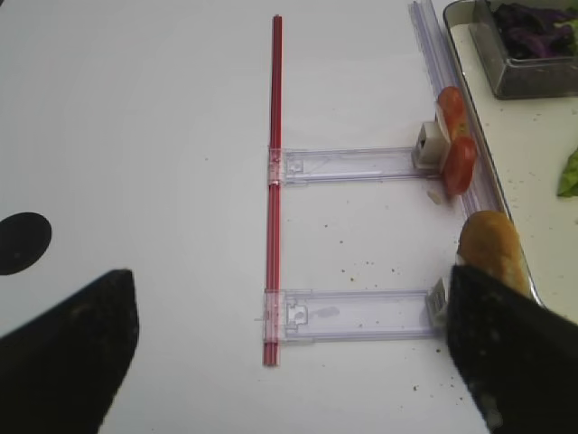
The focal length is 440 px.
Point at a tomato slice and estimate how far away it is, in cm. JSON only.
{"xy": [458, 167], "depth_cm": 34.4}
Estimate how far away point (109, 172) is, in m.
0.42
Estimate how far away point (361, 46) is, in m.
0.49
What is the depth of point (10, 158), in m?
0.44
